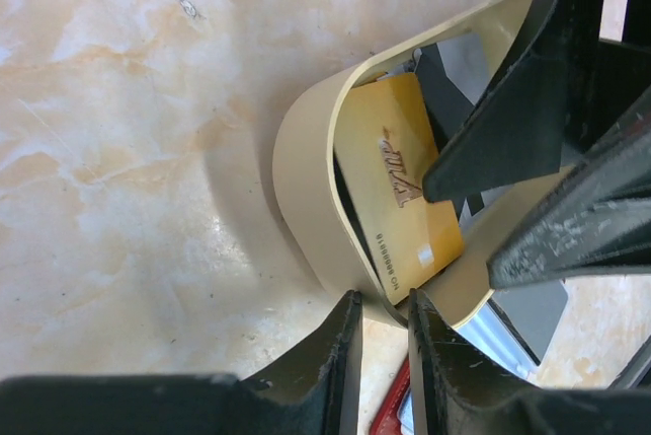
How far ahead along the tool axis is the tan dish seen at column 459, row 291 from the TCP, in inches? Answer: 0.9 inches forward.
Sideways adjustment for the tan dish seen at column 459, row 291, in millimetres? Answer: Around 32 millimetres to the right.
